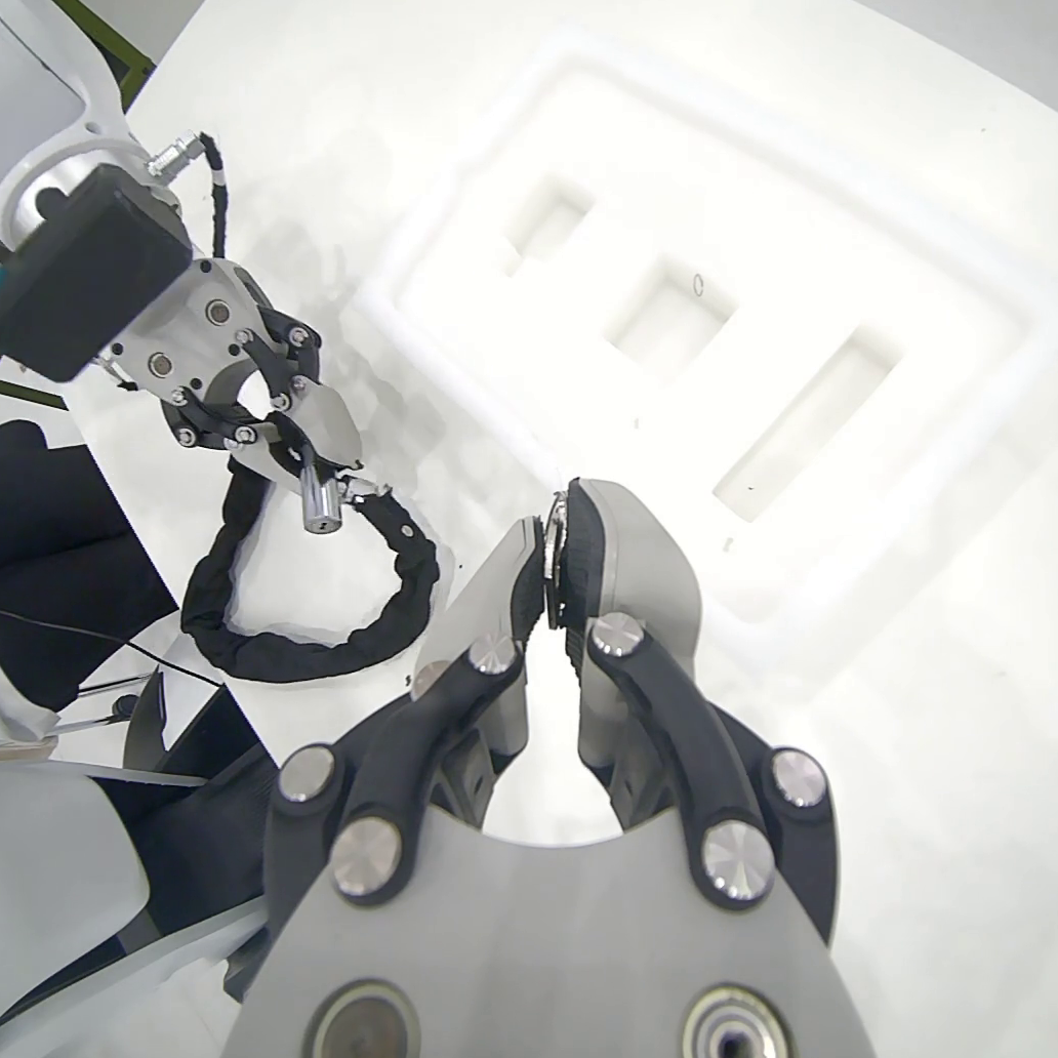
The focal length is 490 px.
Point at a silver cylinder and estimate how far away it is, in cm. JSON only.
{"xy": [323, 515], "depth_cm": 24.8}
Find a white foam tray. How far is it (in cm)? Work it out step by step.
Location: (668, 292)
Edges: (576, 475), (840, 151)
Size in pixels = sqrt((840 - 576)^2 + (475 - 151)^2) = 418 px
Real size: about 19.1 cm
Distance from the camera = focal length * real size / size in pixels = 490 * 19.1 / 418 = 22.4 cm
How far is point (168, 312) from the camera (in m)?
0.222
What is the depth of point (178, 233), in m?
0.157
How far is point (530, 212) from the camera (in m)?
0.267
